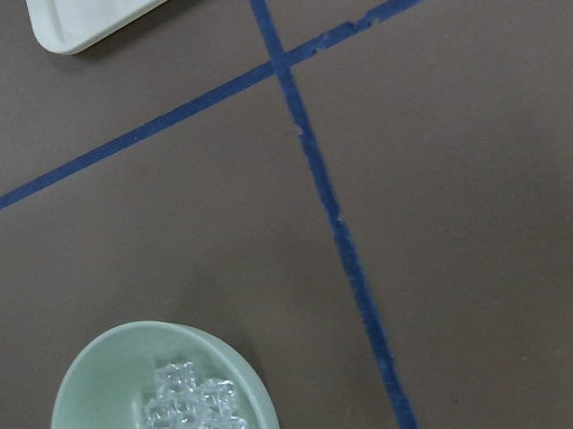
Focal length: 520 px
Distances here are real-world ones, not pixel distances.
Next, the distance between point (240, 358) and point (144, 178). -> Straight line: 13.8 cm.
Next, the distance between point (243, 427) and point (317, 287). -> Straight line: 9.5 cm.
Next, the distance between point (516, 139) and point (465, 263). -> Straight line: 7.0 cm.
Is the camera closer to point (144, 178) than to point (465, 263)? -> no
